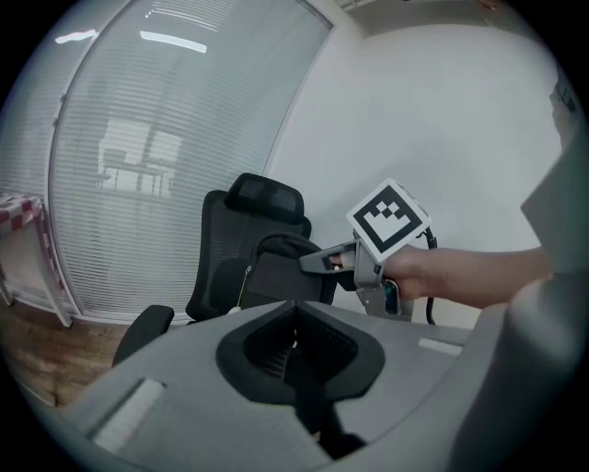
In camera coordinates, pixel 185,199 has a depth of 50.9 centimeters.
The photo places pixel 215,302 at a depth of 50.2 centimeters.
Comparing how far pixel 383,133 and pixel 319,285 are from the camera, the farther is pixel 383,133.
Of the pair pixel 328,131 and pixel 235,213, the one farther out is pixel 328,131.
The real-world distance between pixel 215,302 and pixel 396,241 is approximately 64.0 centimeters.
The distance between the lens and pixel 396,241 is 11.7 centimeters.
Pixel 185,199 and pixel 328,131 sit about 83.4 centimeters from each other.
